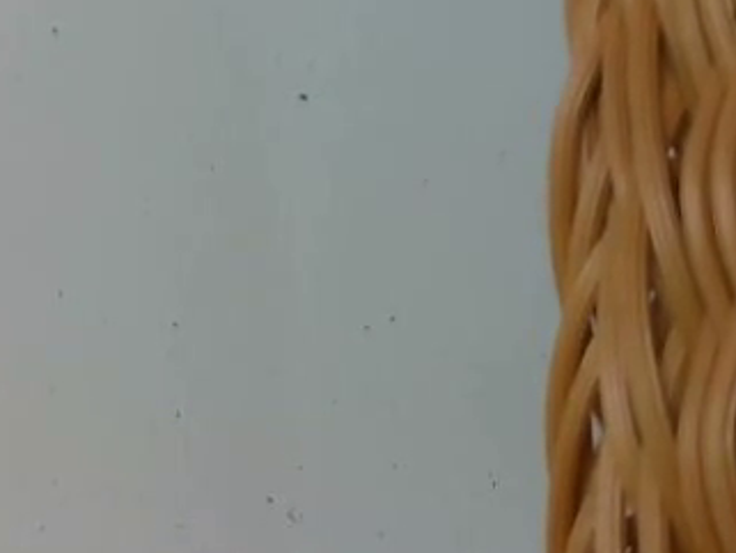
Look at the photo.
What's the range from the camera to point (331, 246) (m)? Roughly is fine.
0.25m.
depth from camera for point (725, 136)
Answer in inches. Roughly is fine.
5in.
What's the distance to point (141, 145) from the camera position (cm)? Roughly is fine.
25cm.
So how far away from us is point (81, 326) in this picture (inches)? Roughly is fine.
10in.
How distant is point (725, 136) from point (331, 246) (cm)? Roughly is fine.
14cm.
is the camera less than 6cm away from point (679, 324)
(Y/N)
N.
